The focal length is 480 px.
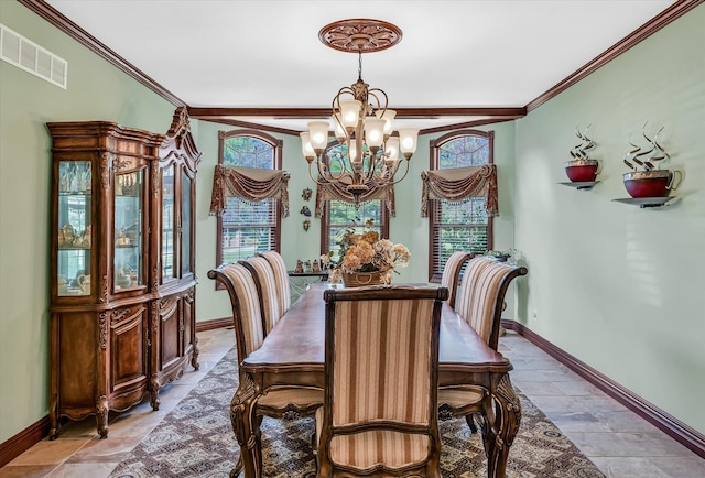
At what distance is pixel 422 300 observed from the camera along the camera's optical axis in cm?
179

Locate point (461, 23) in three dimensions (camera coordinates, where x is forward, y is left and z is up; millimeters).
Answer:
(3299, -751, 1491)

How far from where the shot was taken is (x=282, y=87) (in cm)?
482

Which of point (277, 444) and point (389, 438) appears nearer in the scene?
point (389, 438)

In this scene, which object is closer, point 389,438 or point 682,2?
point 389,438

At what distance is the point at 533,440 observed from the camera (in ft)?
9.92

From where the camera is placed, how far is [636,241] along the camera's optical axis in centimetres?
357

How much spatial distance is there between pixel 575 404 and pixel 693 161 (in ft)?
6.34

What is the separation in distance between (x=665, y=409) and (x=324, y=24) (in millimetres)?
3509

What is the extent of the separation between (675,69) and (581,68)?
123 cm

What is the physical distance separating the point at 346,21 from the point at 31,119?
83.4 inches

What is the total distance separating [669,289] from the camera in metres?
3.20

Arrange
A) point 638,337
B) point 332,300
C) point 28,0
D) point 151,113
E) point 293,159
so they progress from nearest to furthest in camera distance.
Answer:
point 332,300 < point 28,0 < point 638,337 < point 151,113 < point 293,159

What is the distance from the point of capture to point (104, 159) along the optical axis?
3.14 m

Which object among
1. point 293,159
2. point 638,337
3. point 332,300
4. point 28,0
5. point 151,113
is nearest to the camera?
point 332,300

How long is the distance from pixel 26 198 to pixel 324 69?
2568mm

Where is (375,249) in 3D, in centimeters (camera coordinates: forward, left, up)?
(313, -15, -7)

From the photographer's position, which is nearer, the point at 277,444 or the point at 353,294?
the point at 353,294

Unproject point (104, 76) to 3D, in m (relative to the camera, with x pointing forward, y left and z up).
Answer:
(3.85, 2.00, 1.31)

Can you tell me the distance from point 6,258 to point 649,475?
3838 millimetres

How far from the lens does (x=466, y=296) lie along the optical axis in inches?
132

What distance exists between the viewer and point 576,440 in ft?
9.98

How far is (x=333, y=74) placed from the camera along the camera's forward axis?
443 cm
